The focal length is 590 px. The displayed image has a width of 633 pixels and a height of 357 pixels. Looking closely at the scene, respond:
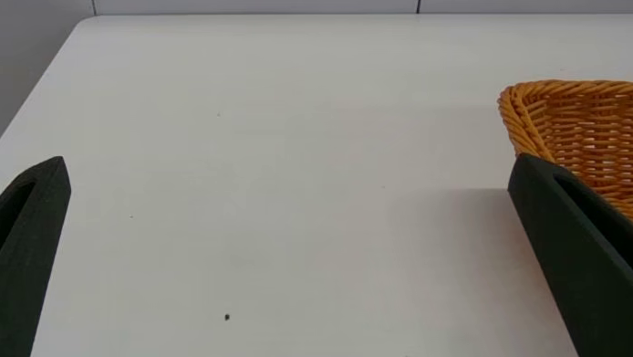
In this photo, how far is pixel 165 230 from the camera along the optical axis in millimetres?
419

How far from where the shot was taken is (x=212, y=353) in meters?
0.338

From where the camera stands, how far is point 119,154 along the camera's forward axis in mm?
488

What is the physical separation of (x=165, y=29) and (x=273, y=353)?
0.478 metres

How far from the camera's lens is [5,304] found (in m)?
0.083

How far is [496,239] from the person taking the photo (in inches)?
17.06

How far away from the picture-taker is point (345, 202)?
45.7 cm

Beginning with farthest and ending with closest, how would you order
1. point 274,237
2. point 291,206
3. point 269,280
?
1. point 291,206
2. point 274,237
3. point 269,280

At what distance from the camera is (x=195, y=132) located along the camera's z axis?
20.48 inches

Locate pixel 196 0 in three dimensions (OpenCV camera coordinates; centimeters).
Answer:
(-15.0, -22.0, 72.4)

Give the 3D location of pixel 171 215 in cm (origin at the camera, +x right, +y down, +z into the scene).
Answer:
(-10.9, 2.8, 43.2)

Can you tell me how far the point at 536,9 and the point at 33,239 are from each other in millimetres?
775

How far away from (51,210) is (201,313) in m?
0.267

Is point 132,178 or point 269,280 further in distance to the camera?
point 132,178

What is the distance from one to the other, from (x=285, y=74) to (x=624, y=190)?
326 mm

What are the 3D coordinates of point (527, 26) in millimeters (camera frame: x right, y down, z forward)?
(249, -181, 740)

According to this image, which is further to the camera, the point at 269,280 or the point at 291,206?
the point at 291,206

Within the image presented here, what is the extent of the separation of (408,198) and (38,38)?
0.543 m

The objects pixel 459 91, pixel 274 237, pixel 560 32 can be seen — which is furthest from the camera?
pixel 560 32

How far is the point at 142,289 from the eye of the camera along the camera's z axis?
14.67 inches

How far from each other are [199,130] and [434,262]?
24.1 cm

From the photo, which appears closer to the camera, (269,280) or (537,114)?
(269,280)

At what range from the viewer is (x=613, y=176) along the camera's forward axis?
452mm
